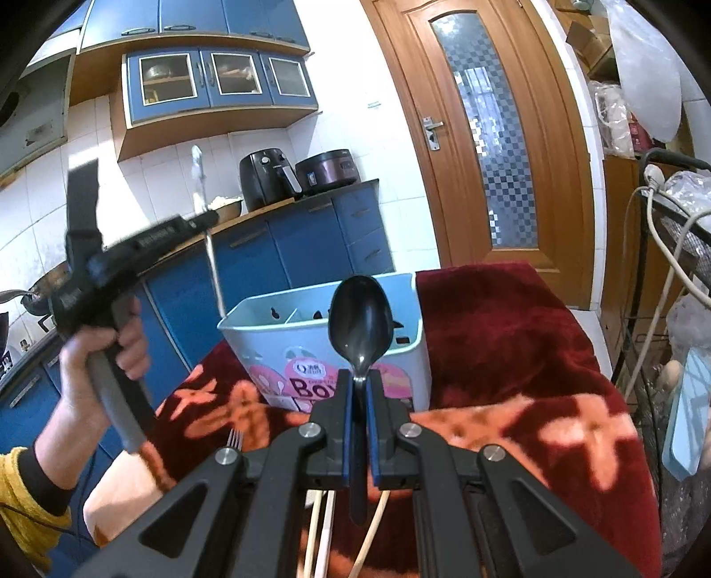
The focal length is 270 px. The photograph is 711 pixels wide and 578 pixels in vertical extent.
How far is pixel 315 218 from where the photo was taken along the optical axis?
3.475 feet

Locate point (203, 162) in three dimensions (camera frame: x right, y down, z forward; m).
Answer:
(-0.769, -0.738, 1.067)

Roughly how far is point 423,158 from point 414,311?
125.7 cm

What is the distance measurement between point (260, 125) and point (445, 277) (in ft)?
4.780

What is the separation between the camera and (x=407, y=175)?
129.7cm

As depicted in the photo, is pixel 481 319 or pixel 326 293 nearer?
pixel 326 293

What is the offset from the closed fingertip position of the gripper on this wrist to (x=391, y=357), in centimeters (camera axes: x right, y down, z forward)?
(2.6, 0.0, 7.4)

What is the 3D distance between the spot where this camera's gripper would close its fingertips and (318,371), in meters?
0.105

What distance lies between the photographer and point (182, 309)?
64.6 cm

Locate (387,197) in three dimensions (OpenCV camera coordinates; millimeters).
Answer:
(173, -617, 1420)

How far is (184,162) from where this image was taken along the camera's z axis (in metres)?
0.984

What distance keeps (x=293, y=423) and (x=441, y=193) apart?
1313 mm

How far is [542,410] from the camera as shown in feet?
0.575

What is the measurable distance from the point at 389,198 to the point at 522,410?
1418mm

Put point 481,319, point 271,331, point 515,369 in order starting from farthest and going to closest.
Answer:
1. point 481,319
2. point 515,369
3. point 271,331

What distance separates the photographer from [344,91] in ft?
3.818

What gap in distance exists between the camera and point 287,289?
0.966 meters

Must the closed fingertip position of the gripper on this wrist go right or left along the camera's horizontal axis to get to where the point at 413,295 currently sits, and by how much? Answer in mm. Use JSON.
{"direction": "right", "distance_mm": 45}

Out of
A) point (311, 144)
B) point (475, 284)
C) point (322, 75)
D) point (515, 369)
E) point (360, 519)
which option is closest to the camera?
point (360, 519)

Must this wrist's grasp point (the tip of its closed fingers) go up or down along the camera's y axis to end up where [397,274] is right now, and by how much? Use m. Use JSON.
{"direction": "up", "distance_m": 0.066}

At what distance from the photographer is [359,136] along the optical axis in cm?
129.0

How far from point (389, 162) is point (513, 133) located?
0.674 m

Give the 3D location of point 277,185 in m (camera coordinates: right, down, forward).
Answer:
(-0.348, -0.546, 1.083)

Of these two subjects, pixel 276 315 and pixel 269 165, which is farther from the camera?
pixel 269 165

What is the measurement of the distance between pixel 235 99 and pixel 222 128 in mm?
237

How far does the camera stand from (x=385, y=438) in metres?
0.075

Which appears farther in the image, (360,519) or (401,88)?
(401,88)
